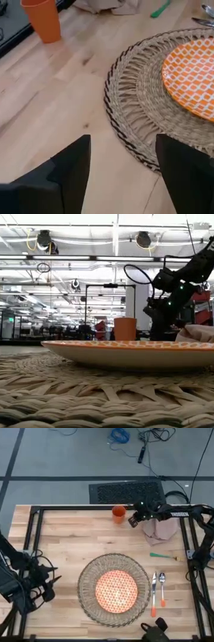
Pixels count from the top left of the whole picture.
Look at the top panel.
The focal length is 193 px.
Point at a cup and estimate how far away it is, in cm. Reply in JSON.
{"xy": [43, 19], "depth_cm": 45.7}
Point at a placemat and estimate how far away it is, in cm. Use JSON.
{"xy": [129, 113], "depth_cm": 33.4}
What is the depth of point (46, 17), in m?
0.457
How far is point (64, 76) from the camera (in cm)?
42.1
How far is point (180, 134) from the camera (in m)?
0.298
